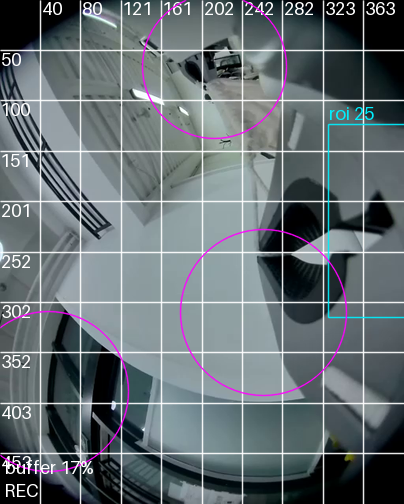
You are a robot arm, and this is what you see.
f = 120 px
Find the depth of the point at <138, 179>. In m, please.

Approximately 1.484m.

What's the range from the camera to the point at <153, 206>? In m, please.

The point at <153, 206> sits about 1.490m away.

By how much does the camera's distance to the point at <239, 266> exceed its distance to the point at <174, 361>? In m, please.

About 0.180m.

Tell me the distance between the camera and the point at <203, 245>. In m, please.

Close to 0.755m.

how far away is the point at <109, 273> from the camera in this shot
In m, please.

It's about 0.970m away.

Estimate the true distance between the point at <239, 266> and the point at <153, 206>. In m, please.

It comes to 1.418m.

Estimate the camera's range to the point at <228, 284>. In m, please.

The camera is 0.547m from the point at <228, 284>.

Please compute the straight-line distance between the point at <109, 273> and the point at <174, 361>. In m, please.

That's roughly 0.980m.

